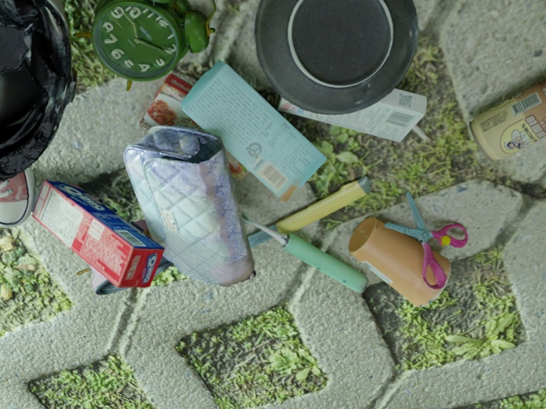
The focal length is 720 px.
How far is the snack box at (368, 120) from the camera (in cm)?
83.6
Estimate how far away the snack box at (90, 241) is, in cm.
91.9
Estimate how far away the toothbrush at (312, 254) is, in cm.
99.2
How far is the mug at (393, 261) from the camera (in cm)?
96.6
